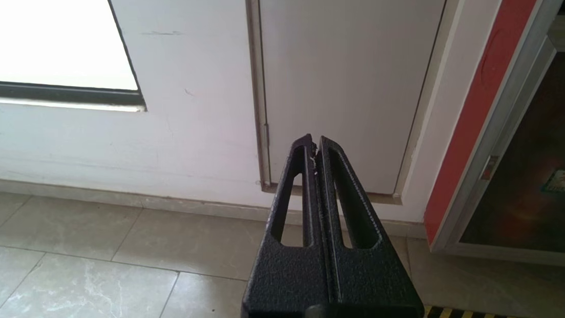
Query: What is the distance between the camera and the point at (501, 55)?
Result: 79.8 cm
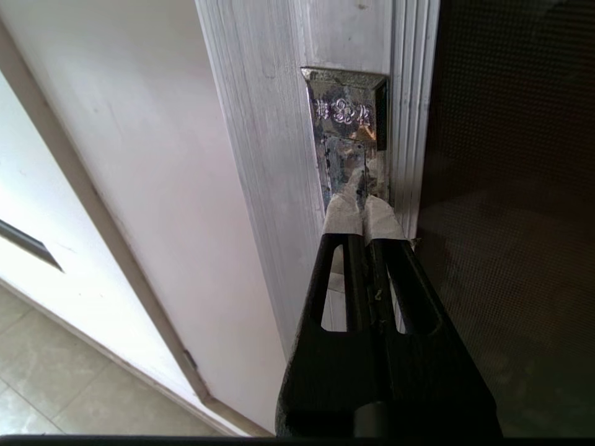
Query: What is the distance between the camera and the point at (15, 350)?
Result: 191.6 cm
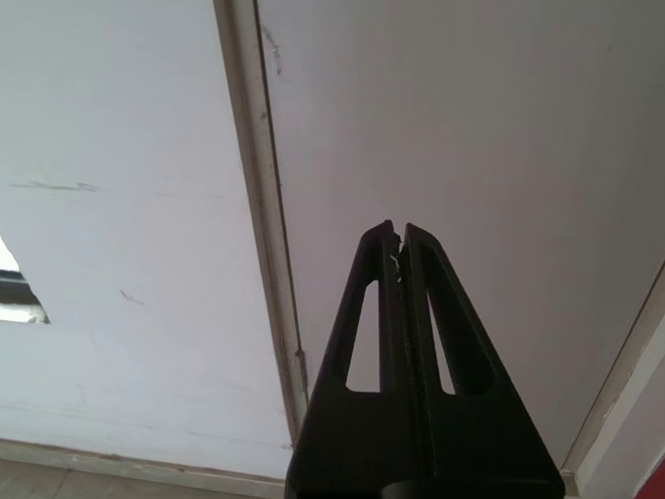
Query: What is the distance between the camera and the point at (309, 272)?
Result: 75.8 cm
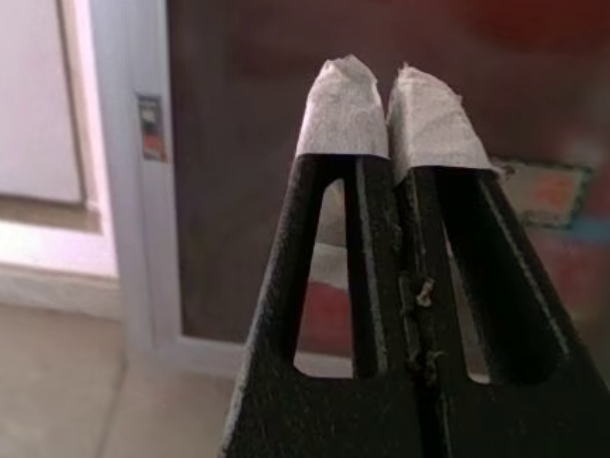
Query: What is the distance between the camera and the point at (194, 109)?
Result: 89.6 cm
